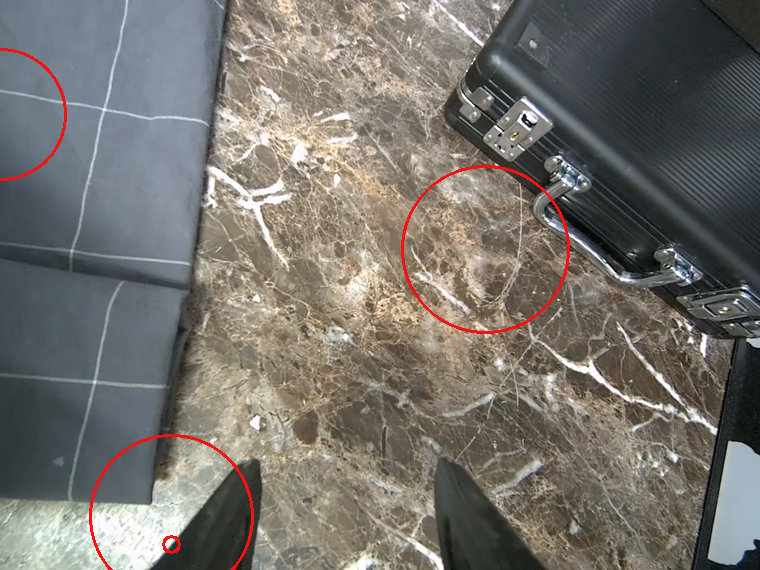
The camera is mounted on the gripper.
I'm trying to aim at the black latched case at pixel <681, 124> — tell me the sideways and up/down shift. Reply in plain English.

23.9 cm to the right and 8.6 cm up.

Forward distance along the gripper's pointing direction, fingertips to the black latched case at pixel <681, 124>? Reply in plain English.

Still 19.2 cm.

